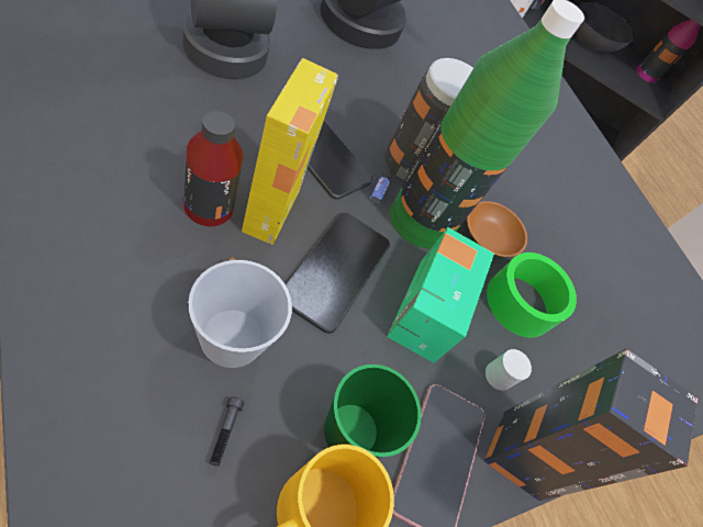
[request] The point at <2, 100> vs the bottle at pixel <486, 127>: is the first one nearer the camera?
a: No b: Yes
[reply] a: No
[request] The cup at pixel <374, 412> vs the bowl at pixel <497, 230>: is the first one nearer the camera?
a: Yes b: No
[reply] a: Yes
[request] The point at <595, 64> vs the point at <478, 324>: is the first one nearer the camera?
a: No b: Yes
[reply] a: No
